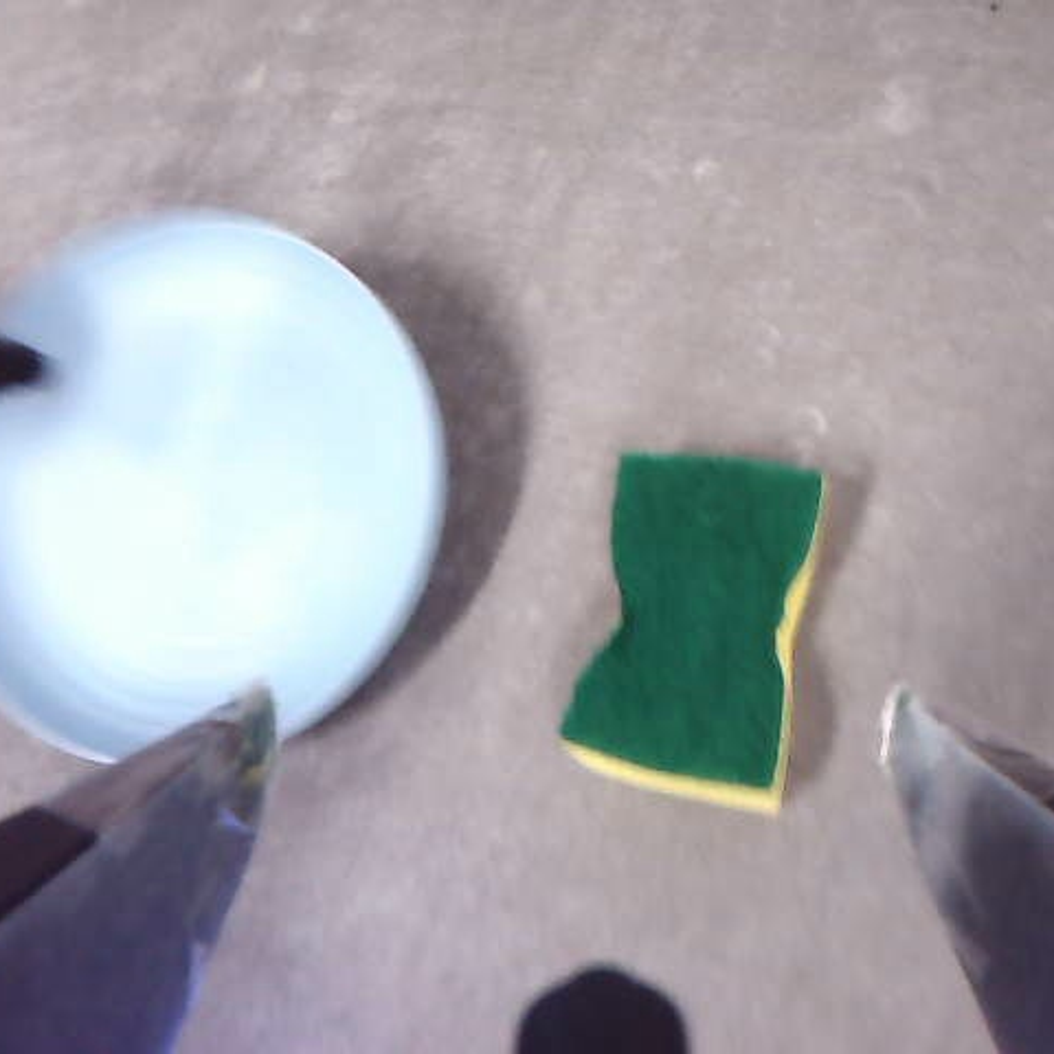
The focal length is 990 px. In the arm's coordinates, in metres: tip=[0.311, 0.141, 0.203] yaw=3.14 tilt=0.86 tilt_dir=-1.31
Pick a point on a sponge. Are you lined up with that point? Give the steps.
Sponge: at (684, 708)
Going straight down, the gripper lands at: (758, 875)
Offset right in the picture ≈ -0.014 m
Offset up in the picture ≈ 0.042 m
Picture right, in the arm's axes = (cos(yaw), sin(yaw)) = (cos(3.14), sin(3.14)) = (-1.000, 0.002)
Picture up, in the arm's axes = (-sin(yaw), cos(yaw)) = (-0.002, -1.000)
Move = offset right × picture right + offset up × picture up = -0.014 × (-1.000, 0.002) + 0.042 × (-0.002, -1.000) = (0.014, -0.042) m
Goal = tip + move = (0.311, 0.141) + (0.014, -0.042) = (0.325, 0.099) m
Length of the move = √(0.014² + (-0.042)²) = 0.044 m
Lined up (within 0.02 m)? 0.044 ≥ 0.02, so no
